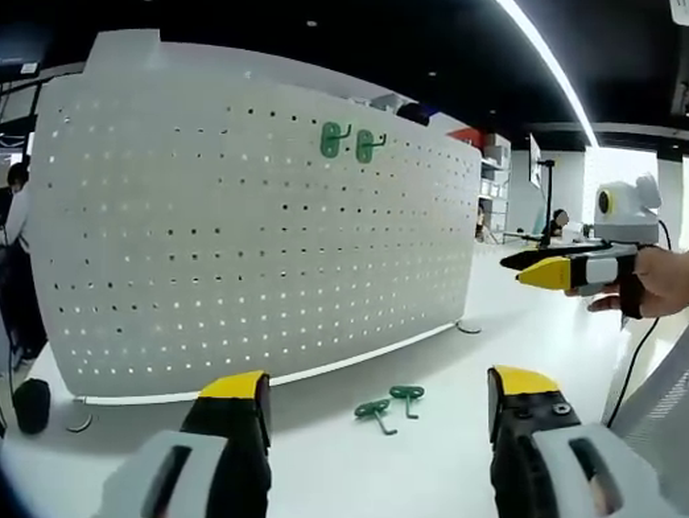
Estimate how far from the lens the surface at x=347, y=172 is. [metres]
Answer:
The surface at x=347, y=172 is at a depth of 0.340 metres.
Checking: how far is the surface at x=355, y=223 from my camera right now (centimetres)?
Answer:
In this image, the depth of the surface at x=355, y=223 is roughly 36.4 centimetres.
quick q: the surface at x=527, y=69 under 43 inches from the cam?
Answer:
no
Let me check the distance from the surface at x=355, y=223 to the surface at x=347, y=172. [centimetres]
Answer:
The straight-line distance between the surface at x=355, y=223 and the surface at x=347, y=172 is 6.8 centimetres.
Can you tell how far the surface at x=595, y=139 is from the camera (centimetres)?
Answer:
The depth of the surface at x=595, y=139 is 295.2 centimetres.
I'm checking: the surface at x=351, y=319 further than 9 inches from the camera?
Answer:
yes
